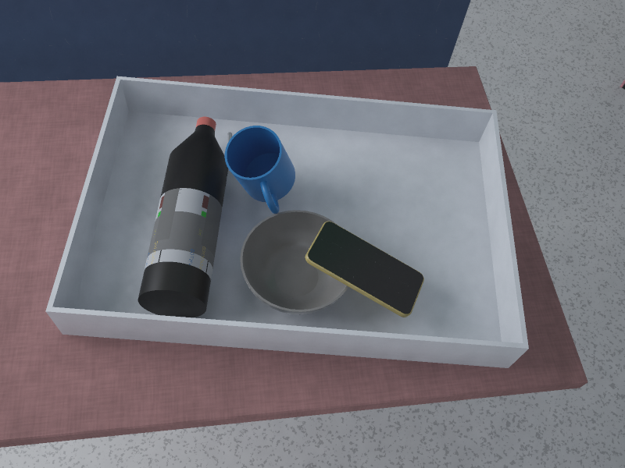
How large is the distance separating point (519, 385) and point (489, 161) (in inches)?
13.80

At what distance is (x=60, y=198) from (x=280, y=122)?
0.36 metres

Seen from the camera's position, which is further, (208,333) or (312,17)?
(312,17)

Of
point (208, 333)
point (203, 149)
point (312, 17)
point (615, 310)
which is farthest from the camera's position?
point (615, 310)

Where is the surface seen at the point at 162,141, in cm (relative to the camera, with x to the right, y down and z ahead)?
(-24.1, -14.9, 99.1)

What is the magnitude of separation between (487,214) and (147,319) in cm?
53.6

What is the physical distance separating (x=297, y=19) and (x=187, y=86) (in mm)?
311

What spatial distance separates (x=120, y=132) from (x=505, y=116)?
1655 millimetres

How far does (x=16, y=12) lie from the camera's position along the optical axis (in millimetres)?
1072

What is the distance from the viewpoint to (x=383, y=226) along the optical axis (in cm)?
93.7

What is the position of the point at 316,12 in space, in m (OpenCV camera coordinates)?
(0.008, -0.414, 1.151)

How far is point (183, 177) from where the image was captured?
33.52 inches

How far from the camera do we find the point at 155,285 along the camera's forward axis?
2.515 feet

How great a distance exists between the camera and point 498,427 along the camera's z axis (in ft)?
5.47

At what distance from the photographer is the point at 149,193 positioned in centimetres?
93.7

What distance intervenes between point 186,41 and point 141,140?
0.939 feet

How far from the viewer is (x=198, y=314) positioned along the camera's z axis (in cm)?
82.1

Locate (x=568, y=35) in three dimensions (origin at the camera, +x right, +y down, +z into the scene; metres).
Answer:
(1.047, -0.814, 2.519)

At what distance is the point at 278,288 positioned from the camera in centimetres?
86.5

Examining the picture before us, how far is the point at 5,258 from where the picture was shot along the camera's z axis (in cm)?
86.7

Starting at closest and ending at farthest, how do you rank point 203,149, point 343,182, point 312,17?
1. point 203,149
2. point 343,182
3. point 312,17

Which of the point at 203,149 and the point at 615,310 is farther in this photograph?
the point at 615,310

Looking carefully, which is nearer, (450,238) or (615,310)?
(450,238)
